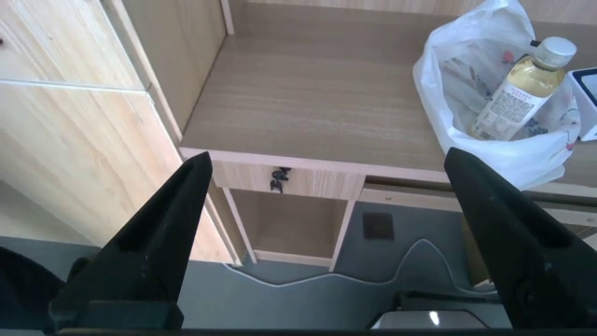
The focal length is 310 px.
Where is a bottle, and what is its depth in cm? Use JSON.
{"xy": [534, 79], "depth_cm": 41.0}
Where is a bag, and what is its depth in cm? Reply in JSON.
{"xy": [476, 47], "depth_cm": 59.0}
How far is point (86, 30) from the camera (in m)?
0.352
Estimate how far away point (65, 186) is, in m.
0.683
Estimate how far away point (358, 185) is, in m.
0.570
